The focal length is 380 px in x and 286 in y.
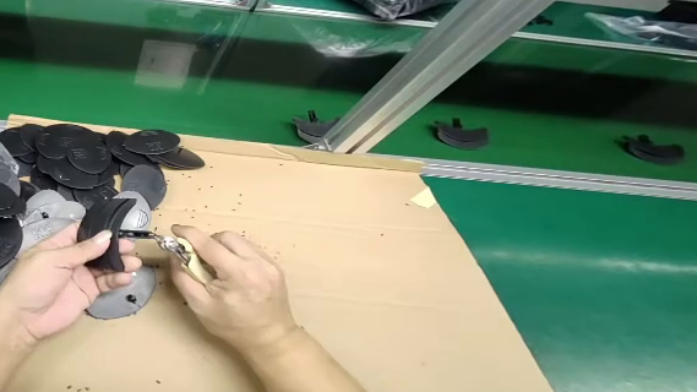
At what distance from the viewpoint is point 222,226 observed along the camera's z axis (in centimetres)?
44.4

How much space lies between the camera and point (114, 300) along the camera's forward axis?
0.318m

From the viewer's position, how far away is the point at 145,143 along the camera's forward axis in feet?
1.425

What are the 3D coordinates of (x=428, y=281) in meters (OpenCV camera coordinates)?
(0.068, 0.113, 0.530)

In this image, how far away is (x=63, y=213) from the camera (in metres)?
0.325

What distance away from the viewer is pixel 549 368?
1.783 feet

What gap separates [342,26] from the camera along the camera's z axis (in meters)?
1.109

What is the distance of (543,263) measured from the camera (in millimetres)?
645

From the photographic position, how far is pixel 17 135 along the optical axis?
1.127 feet

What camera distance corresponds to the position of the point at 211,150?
49.0 centimetres
